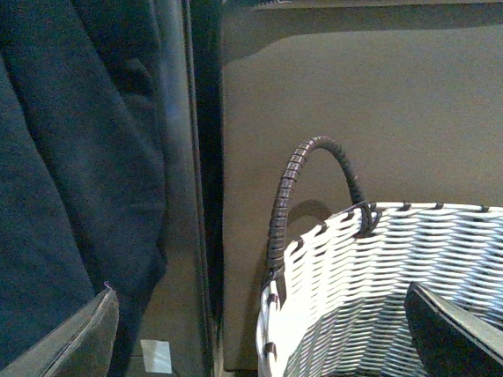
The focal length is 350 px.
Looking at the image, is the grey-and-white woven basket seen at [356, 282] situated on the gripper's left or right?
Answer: It's right for the grey-and-white woven basket seen at [356, 282].
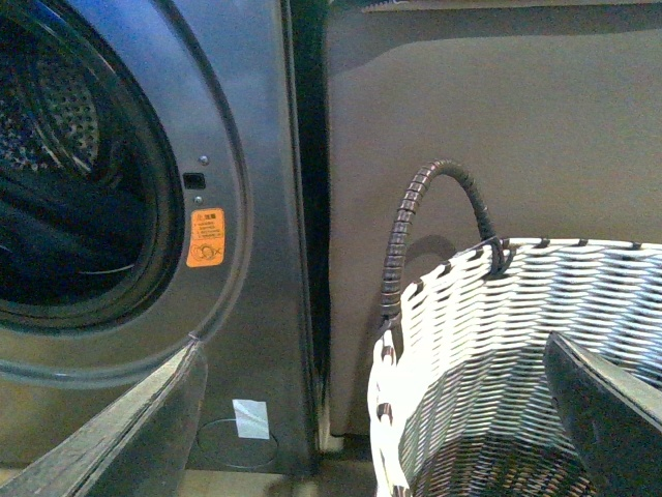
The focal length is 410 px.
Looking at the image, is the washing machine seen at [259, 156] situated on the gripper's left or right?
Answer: It's left for the washing machine seen at [259, 156].
